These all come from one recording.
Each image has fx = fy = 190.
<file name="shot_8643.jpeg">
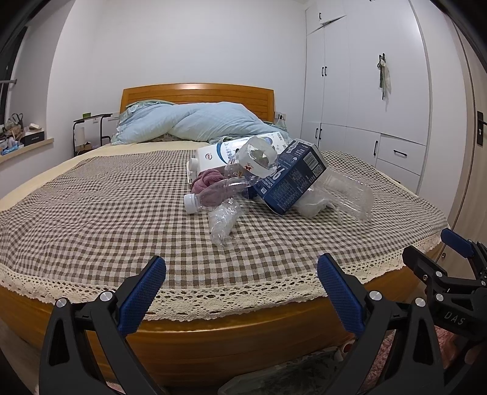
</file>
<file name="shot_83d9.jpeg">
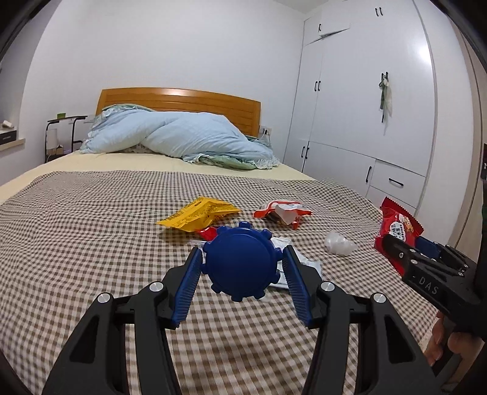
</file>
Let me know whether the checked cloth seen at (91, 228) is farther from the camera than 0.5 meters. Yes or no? No.
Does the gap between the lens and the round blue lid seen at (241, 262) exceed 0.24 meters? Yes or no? No.
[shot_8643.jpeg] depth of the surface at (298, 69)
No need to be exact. 1.9 meters.
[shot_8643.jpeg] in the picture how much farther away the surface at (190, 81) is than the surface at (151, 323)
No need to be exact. 1.6 meters.
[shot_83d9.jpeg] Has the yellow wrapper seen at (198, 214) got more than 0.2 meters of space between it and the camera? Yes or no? Yes.
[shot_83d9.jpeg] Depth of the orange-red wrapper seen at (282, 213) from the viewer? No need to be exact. 0.4 meters.
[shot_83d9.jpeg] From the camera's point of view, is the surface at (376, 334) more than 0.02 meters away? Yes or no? Yes.
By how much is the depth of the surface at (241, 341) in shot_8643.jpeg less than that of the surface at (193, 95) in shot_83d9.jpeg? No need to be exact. 1.4 meters.
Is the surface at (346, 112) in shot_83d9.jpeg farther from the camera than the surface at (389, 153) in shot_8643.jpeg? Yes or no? Yes.
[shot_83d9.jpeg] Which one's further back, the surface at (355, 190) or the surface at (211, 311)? The surface at (355, 190).
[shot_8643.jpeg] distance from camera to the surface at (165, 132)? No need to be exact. 1.4 meters.
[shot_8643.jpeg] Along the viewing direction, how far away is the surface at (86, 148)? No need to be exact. 1.4 meters.
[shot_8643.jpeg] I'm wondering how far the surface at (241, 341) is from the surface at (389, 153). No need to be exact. 1.5 meters.
